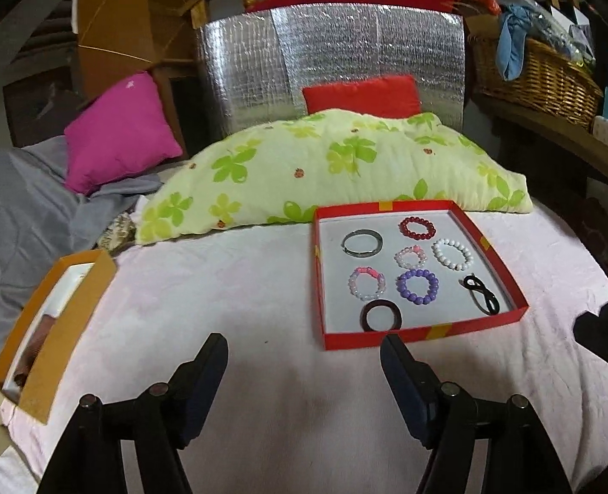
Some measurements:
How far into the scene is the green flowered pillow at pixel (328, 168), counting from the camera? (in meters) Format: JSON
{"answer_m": 0.458}
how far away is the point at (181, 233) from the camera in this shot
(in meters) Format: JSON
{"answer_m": 0.481}
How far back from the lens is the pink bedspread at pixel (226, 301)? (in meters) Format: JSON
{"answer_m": 0.344}
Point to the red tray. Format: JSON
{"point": [420, 334]}
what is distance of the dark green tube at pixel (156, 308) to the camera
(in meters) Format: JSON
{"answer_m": null}
